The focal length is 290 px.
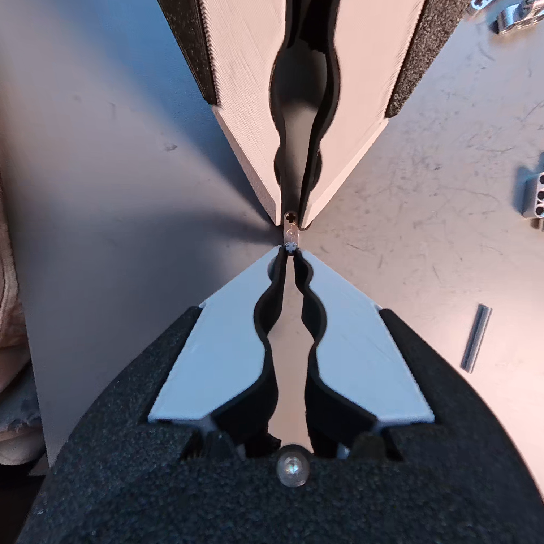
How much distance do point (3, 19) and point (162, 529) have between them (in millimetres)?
230

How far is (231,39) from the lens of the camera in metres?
0.09

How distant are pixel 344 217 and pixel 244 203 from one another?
0.06 metres

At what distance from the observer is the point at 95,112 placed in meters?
0.16

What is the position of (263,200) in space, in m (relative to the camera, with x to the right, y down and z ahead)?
(-0.003, -0.034, 0.141)

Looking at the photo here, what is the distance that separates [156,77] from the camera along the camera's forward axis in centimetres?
15.7

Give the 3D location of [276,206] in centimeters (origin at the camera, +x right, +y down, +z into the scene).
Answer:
(0.3, -3.1, 13.8)

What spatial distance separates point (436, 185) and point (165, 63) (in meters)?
0.15

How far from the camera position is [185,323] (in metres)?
0.09

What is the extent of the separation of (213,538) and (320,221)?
0.14 metres

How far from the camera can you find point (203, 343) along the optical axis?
0.08 metres

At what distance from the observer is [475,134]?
15.1cm

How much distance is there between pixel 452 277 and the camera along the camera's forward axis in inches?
6.22

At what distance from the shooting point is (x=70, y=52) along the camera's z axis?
0.519ft

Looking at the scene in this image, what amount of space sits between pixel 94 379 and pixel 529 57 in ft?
0.96

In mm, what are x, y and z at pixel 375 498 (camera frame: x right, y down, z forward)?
(17, 37, 46)

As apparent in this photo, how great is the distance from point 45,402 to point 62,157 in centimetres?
13.8

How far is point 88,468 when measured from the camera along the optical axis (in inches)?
2.24
